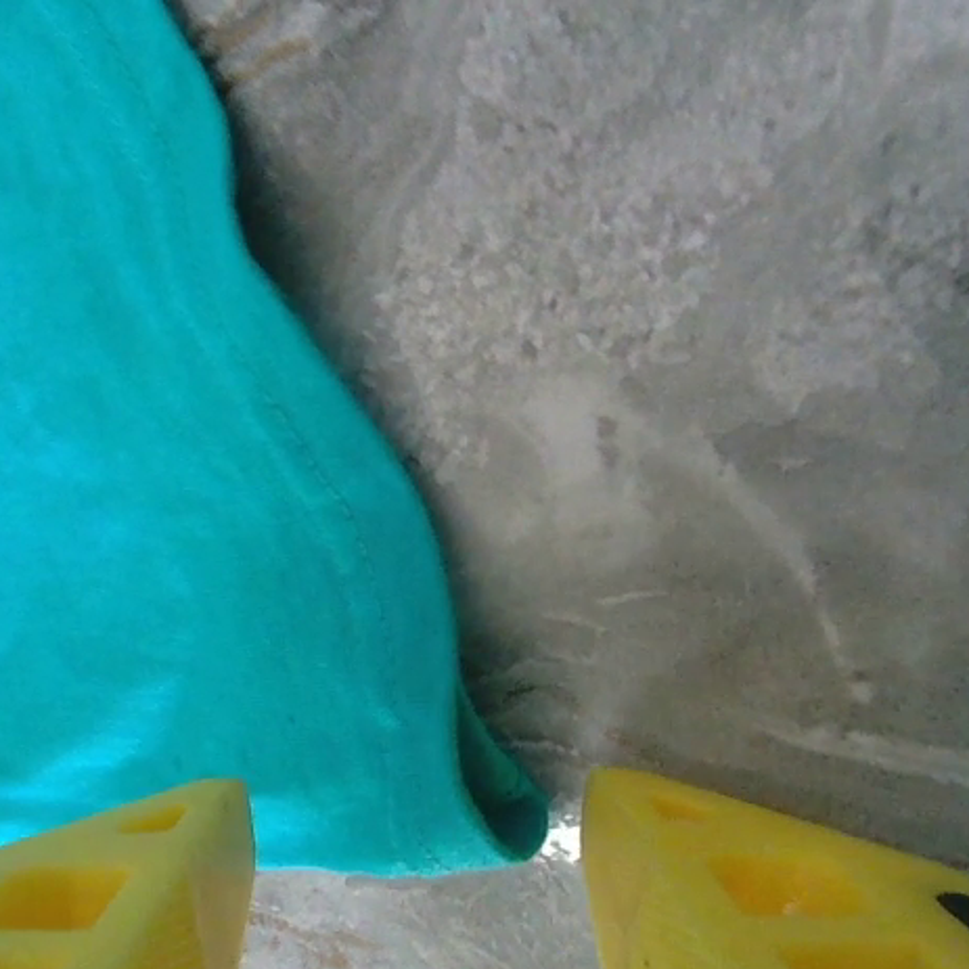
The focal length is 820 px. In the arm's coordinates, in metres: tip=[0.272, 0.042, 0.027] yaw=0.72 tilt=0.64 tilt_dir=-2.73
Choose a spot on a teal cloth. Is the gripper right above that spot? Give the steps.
Teal cloth: pixel (82, 545)
Spot straight below the gripper: (466, 768)
Offset right in the image ≈ -0.080 m
Offset up in the image ≈ 0.016 m
Image right, in the arm's axes = (cos(yaw), sin(yaw)) = (cos(0.72), sin(0.72)) = (0.752, 0.659)
Image up, in the arm's axes = (-sin(yaw), cos(yaw)) = (-0.659, 0.752)
Move = offset right × image right + offset up × image up = -0.080 × (0.752, 0.659) + 0.016 × (-0.659, 0.752) = (-0.071, -0.041) m
New position = tip + move = (0.272, 0.042) + (-0.071, -0.041) = (0.201, 0.001) m
Distance to move = √((-0.071)² + (-0.041)²) = 0.082 m
Lined up (within 0.02 m)? 0.082 ≥ 0.02, so no
